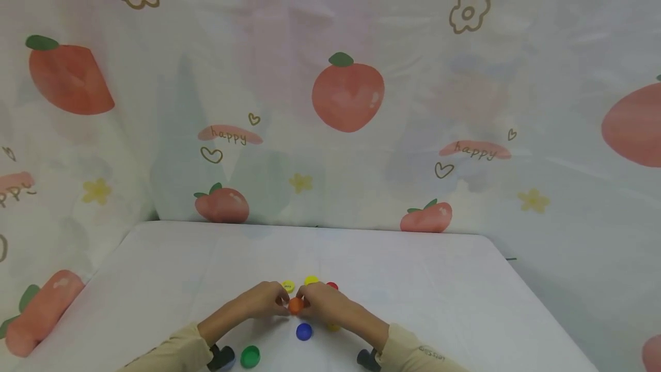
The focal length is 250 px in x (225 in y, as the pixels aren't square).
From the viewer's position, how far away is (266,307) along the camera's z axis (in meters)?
0.434

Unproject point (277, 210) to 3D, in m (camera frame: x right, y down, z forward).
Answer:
(-0.119, 0.078, 0.728)

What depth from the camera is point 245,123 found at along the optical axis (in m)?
0.571

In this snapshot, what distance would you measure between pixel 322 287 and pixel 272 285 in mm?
96

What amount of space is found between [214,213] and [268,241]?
0.194m

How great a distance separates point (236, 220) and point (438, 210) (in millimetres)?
602

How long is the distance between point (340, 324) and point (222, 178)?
49.1 cm

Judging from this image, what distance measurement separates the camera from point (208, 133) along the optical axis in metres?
0.606

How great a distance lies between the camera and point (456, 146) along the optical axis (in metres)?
0.613

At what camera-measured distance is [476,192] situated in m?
0.671

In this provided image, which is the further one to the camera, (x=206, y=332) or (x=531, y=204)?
(x=531, y=204)

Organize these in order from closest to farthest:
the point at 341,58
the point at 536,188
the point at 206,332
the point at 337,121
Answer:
the point at 206,332
the point at 341,58
the point at 337,121
the point at 536,188

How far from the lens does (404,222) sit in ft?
2.402

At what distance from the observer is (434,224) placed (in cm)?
74.1

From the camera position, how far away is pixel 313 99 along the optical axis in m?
0.511

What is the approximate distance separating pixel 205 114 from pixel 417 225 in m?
0.655

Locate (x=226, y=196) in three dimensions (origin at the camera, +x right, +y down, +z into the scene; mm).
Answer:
(-262, 33, 710)

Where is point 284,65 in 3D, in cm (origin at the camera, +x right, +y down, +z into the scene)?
(-6.7, -26.0, 48.3)

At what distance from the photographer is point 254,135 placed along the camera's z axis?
1.931 ft

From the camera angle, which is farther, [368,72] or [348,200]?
[348,200]

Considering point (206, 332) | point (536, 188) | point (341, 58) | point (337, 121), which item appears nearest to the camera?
point (206, 332)

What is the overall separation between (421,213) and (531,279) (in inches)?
13.32

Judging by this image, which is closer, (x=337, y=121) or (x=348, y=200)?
(x=337, y=121)
